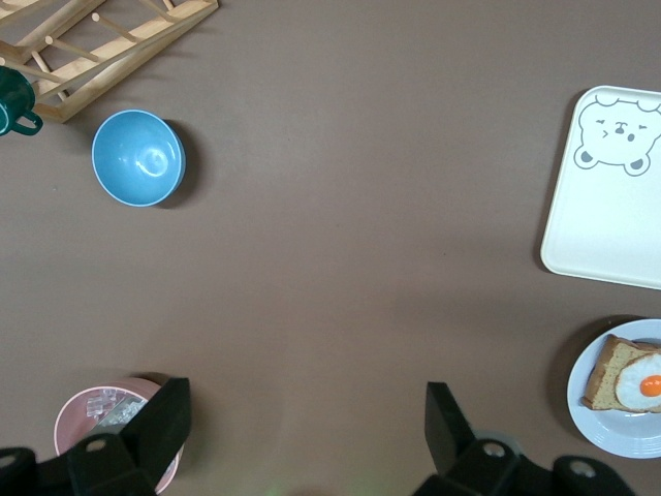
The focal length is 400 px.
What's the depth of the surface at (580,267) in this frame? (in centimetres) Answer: Around 59.1 centimetres.
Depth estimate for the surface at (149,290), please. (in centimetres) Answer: Around 65.4 centimetres.
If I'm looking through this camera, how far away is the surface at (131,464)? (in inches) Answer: Around 3.7 inches.
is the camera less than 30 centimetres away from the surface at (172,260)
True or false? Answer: False.
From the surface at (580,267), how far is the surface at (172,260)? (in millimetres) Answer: Around 628 millimetres.
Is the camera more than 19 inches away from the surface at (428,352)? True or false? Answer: True.
